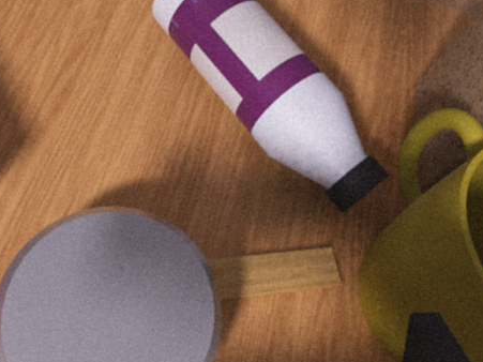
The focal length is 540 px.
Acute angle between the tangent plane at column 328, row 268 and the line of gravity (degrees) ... 90
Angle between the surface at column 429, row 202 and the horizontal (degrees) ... 89
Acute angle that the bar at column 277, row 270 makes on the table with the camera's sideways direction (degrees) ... 11
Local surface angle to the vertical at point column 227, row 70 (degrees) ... 25
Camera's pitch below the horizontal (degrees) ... 60
